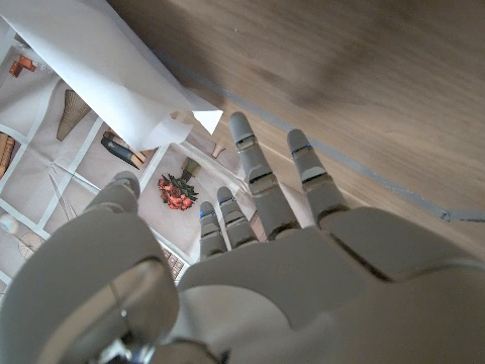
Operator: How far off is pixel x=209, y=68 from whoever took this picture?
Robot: Estimated at 216 millimeters.
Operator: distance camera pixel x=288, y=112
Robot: Estimated at 218 millimeters.
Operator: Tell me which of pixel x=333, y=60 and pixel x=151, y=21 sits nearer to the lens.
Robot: Pixel x=333, y=60 is in front.
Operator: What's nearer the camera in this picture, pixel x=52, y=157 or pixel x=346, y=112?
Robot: Pixel x=346, y=112 is closer.
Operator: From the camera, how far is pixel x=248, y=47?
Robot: Pixel x=248, y=47 sits about 163 millimeters away.
